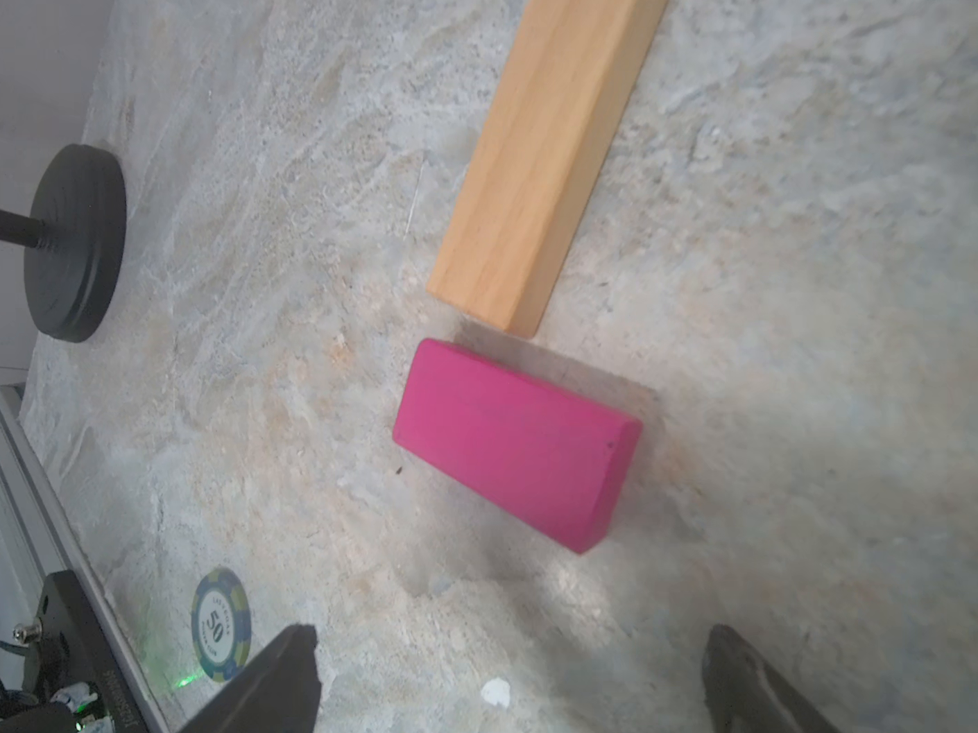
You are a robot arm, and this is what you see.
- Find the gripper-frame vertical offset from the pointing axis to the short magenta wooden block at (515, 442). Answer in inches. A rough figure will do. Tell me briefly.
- The gripper should go 1 inch up.
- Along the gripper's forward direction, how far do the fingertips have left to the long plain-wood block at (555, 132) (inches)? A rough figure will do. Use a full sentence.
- Along the gripper's pointing direction, the long plain-wood block at (555, 132) lies ahead of the fingertips by 2 inches.
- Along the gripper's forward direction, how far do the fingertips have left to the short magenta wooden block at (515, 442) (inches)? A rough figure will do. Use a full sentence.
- Along the gripper's pointing direction, the short magenta wooden block at (515, 442) lies ahead of the fingertips by 1 inch.
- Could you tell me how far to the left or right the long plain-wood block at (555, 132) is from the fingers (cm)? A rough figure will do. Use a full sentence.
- Lining my fingers up with the long plain-wood block at (555, 132) takes a sideways move of 1 centimetre to the right.
